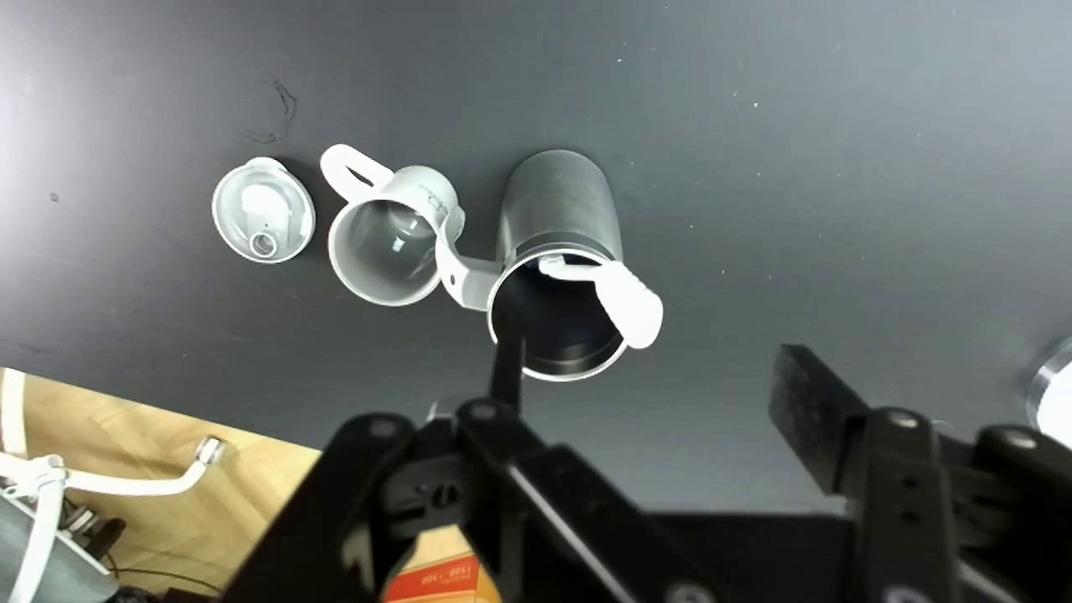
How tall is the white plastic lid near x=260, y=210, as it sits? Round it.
Approx. 2 cm.

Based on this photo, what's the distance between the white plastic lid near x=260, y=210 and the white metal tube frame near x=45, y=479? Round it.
Approx. 101 cm.

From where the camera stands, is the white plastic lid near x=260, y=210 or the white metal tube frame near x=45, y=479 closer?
The white plastic lid.

